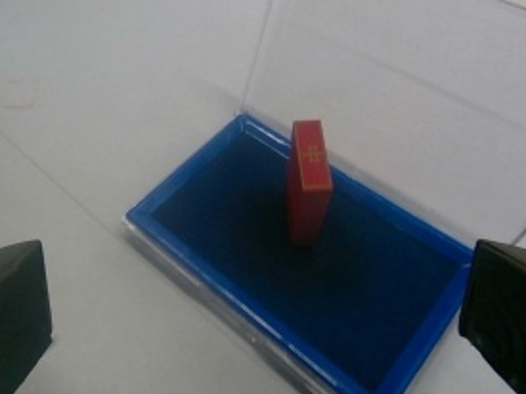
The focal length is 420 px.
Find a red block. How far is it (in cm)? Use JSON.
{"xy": [308, 180], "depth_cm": 14.2}
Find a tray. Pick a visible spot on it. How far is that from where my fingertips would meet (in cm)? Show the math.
Where the fingertips would meet: at (248, 253), depth ≈ 11.2 cm
Tray: at (213, 196), depth ≈ 19.3 cm
Forward = object depth - fingertip depth = 19.3 - 11.2 = 8.1 cm
Right of the fingertips ≈ -1.0 cm
Down from the fingertips ≈ -2.2 cm
Distance = √(forward² + right² + down²) = √(8.1² + (-1.0)² + (-2.2)²) = 8.5 cm
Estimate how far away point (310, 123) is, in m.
0.156
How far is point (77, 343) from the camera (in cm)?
17.9
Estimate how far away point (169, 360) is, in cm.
17.3
